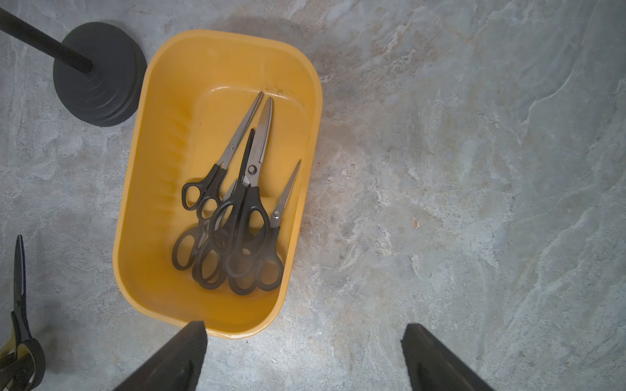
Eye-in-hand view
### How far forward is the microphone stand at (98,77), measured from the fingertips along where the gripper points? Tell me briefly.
About 9.2 inches.

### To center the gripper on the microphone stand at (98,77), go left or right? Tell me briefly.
Left for the microphone stand at (98,77).

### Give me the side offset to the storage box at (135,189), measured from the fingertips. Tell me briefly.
About 6.5 inches left, I think.

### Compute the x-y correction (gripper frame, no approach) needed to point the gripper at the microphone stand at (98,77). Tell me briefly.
The gripper should go 9.7 inches left and 3.9 inches up.

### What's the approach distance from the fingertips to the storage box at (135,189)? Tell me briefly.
Something like 5.3 inches.

